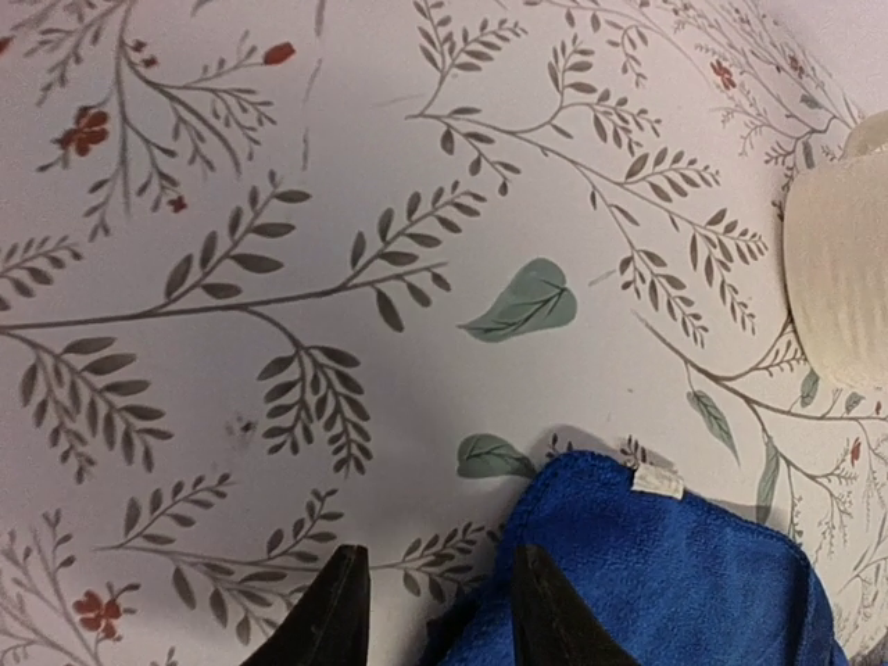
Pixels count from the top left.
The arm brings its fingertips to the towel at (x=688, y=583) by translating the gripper 0.079 m to the right, 0.040 m down and 0.013 m forward.
